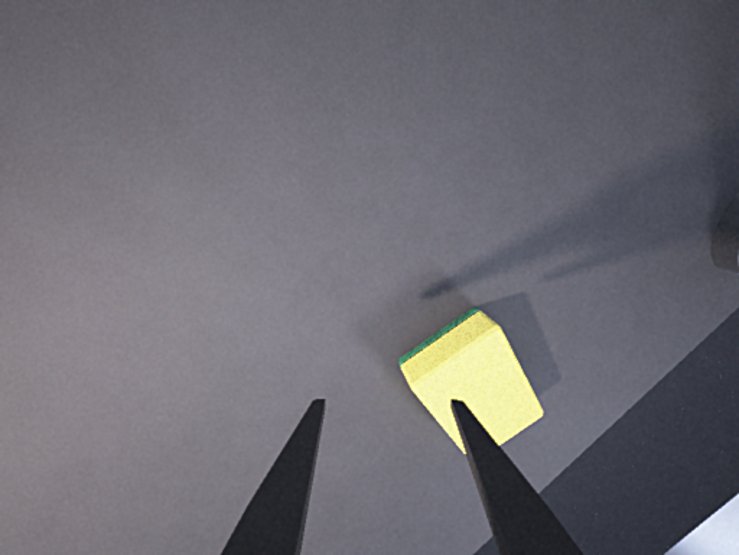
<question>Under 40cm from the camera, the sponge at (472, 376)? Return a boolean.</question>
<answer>true</answer>
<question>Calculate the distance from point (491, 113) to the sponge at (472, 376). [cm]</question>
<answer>Around 16.3cm, point to point.</answer>
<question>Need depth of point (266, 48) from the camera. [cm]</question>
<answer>Close to 13.3cm.</answer>
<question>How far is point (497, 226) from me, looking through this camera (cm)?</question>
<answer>It's 19.4cm away.</answer>
